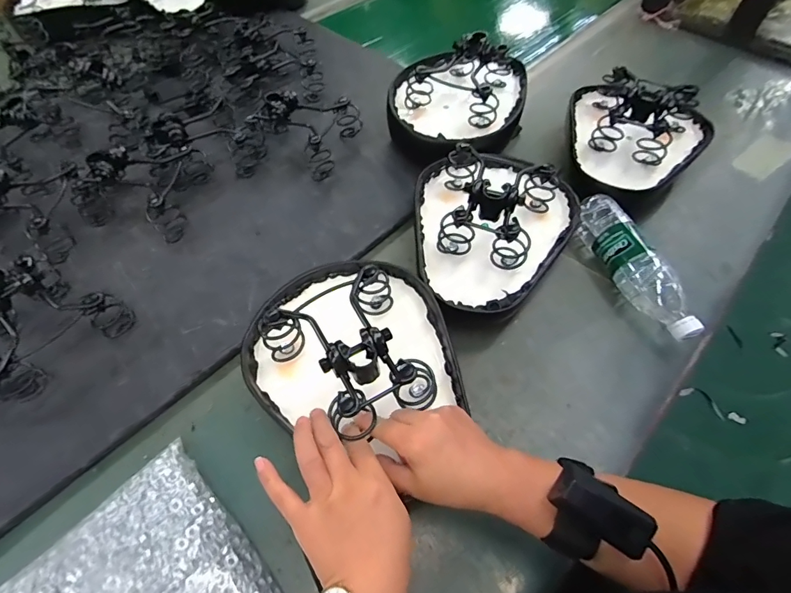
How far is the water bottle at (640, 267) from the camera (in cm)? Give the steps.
Edges: (582, 202), (693, 337)
Physical size ≈ 23.7 cm
Size in the image = √((693 − 582)² + (337 − 202)²) = 175 px
Focal length ≈ 430 px
Depth = focal length × physical size ÷ size in the image = 430 × 23.7 ÷ 175 = 58.2 cm
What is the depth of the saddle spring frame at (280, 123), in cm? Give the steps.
Edges: (232, 135), (355, 135)
Physical size ≈ 20.4 cm
Size in the image = 355 − 232 = 123 px
Depth = focal length × physical size ÷ size in the image = 430 × 20.4 ÷ 123 = 71.3 cm
